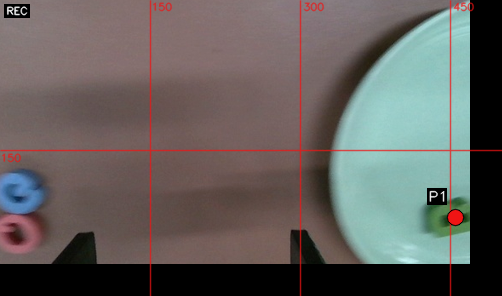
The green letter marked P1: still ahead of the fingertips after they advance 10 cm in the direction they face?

No.

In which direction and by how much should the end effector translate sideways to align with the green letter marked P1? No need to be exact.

17 cm to the right.

